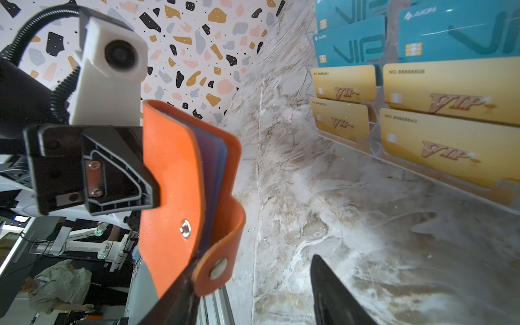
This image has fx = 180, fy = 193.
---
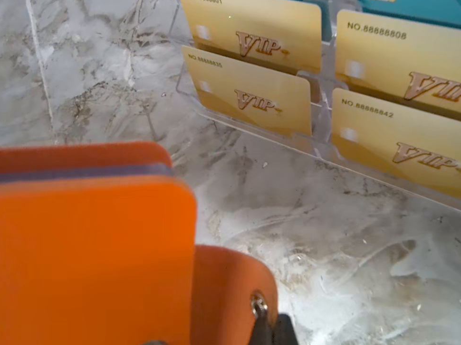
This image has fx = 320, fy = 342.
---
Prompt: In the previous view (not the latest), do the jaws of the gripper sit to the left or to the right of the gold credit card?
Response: Left

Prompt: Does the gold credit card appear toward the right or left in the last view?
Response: Right

